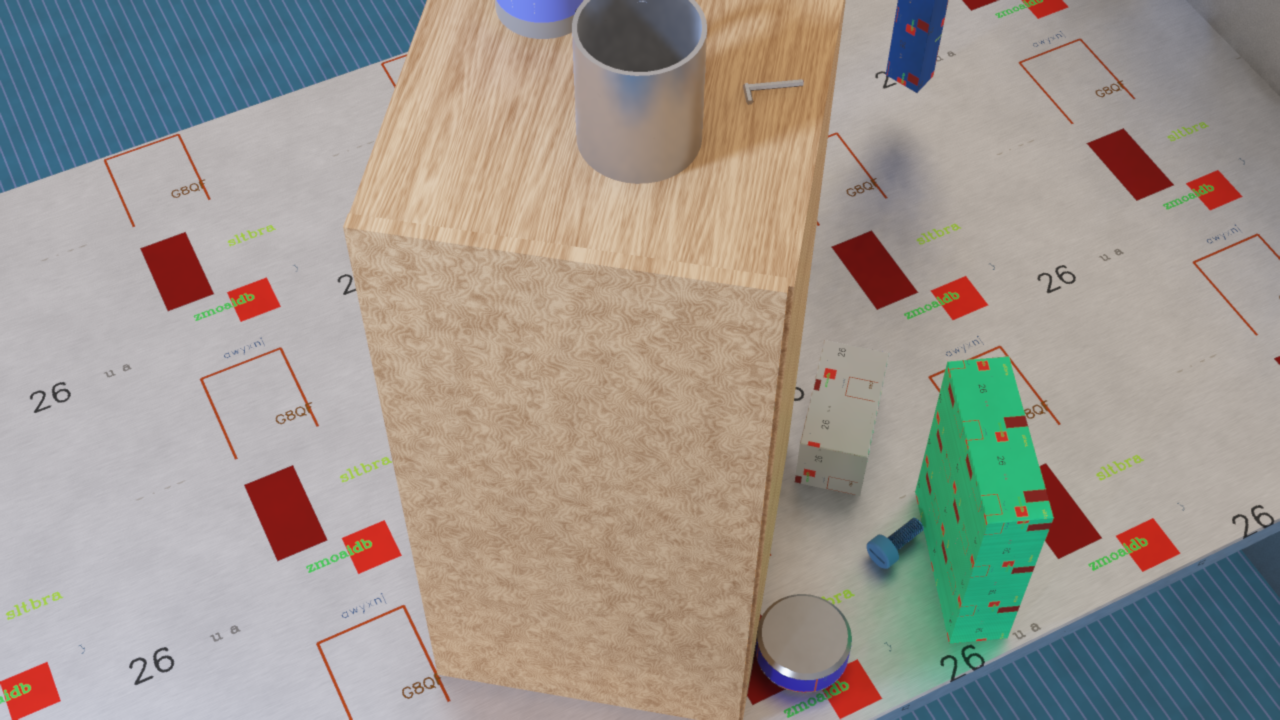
**Question:** From where this photo was taken, how far away is the hex key located at (768, 86)? Answer in feet. Roughly is fine. Return JSON.
**Answer:** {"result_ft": 4}

**Question:** From the viewpoint of this shot, is pixel (734, 678) under 4 feet away? Return JSON.
**Answer:** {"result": false}

**Question:** Please estimate how far the hex key located at (768, 86) lies from the bolt located at (892, 543). Answer in feet. Roughly is fine. Return JSON.
**Answer:** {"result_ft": 2}

**Question:** between the bolt located at (892, 543) and pixel (1229, 128) which is further from camera
Return JSON.
**Answer:** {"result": "pixel (1229, 128)"}

**Question:** the depth at the box located at (981, 500)? Answer in feet. Roughly is fine. Return JSON.
**Answer:** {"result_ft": 5}

**Question:** Camera-to-can located at (803, 643) range? Answer in feet. Roughly is fine. Return JSON.
**Answer:** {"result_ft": 5}

**Question:** i need the depth for pixel (478, 411)
Answer in feet. Roughly is fine. Return JSON.
**Answer:** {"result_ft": 4}

